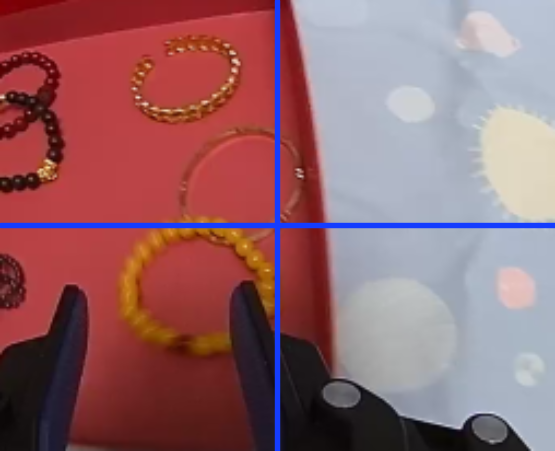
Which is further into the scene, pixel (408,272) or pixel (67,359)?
Pixel (408,272)
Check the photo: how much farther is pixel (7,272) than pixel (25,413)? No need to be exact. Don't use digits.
Five inches
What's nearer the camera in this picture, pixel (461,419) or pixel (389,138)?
Pixel (461,419)
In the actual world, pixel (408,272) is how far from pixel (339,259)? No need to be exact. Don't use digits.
One inch
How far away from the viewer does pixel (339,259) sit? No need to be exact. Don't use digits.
Eight inches
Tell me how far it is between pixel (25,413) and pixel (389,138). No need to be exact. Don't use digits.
Eight inches
